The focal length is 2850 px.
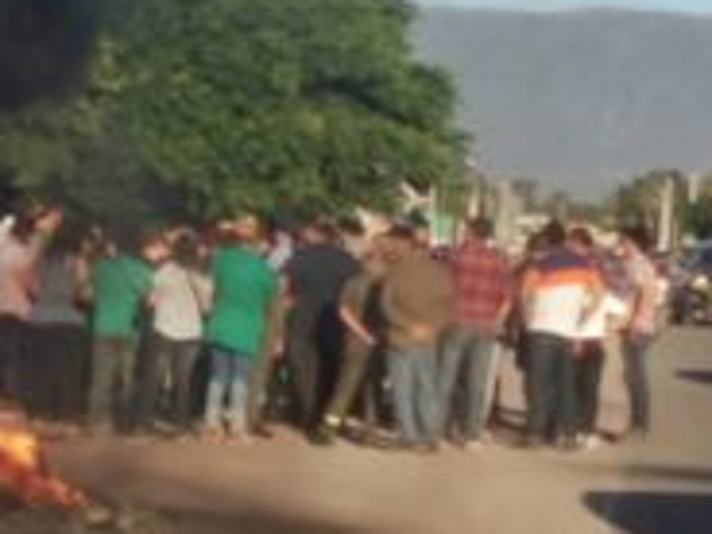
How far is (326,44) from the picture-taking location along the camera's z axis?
1348 inches

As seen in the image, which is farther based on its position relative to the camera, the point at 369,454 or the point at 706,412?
the point at 706,412

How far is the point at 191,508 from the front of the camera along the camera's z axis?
50.9 ft

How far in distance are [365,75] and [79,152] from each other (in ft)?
43.1

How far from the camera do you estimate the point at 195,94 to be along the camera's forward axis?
106 ft

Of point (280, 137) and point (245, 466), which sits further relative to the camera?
point (280, 137)

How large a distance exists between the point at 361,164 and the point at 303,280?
13889mm

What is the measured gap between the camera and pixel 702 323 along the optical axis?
52143 mm

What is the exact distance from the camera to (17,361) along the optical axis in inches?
824

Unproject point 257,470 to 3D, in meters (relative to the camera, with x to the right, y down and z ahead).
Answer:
(-0.63, 1.29, 18.12)

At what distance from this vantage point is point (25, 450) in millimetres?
14656

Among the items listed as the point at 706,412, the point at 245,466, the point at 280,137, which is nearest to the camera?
the point at 245,466

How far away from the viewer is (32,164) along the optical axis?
2053 cm

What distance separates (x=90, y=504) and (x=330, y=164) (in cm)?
2011

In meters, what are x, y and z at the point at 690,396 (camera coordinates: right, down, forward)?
(3.36, 1.30, 28.99)

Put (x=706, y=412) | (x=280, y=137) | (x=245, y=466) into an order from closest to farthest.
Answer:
(x=245, y=466) < (x=706, y=412) < (x=280, y=137)

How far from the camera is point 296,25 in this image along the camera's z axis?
111ft

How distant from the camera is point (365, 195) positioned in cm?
3537

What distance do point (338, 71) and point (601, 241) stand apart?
11317 mm

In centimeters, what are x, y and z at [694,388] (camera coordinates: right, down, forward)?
(359, 129, 3058)

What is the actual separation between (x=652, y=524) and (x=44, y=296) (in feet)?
20.4

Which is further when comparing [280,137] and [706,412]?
[280,137]

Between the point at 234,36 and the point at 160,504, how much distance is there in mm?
17918
